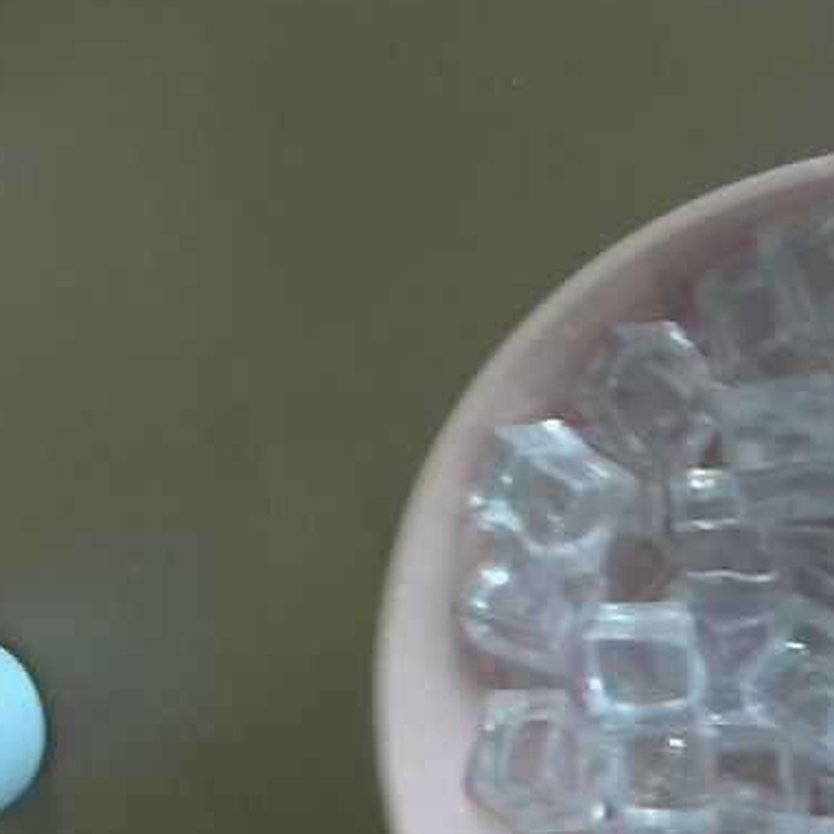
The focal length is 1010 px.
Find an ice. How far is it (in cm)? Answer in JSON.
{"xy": [535, 773], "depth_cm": 21.4}
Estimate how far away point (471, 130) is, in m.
0.288
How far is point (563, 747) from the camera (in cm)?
21.7
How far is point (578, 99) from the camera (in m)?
0.278
